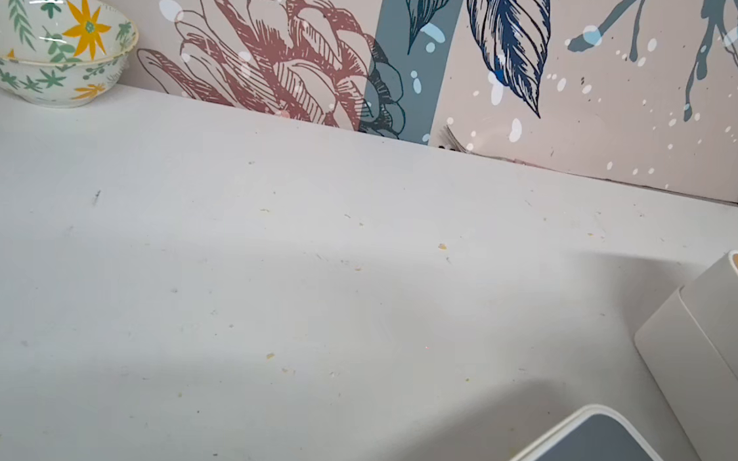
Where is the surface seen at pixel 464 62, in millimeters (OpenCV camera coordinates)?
(111, -180, 503)

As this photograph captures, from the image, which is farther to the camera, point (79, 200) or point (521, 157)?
point (521, 157)

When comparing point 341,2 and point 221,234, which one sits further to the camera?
point 341,2

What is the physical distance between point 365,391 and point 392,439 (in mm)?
32

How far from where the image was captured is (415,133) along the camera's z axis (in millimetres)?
542

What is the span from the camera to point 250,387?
26.3 centimetres

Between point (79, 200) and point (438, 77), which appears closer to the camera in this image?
point (79, 200)

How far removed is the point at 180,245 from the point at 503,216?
11.57 inches

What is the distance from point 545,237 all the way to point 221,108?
13.63 inches

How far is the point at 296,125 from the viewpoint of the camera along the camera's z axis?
1.552ft

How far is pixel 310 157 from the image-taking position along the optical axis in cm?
43.8

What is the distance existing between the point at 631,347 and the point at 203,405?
331 mm

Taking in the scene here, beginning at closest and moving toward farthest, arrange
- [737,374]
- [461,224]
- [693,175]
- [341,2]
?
[737,374], [461,224], [341,2], [693,175]

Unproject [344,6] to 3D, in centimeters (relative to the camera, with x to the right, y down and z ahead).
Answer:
(-2.2, -21.0, 45.6)

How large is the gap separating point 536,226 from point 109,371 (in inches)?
14.76

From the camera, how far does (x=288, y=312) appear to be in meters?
0.31

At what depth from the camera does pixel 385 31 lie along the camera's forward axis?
47.5cm

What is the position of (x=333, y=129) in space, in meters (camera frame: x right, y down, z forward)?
(-0.035, -0.100, 0.482)

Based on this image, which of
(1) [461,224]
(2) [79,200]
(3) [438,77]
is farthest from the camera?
(3) [438,77]

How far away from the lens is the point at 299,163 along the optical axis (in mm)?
425

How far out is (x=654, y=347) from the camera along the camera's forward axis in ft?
1.10

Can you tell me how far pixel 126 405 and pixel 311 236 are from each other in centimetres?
16.3

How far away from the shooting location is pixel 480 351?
0.32 metres
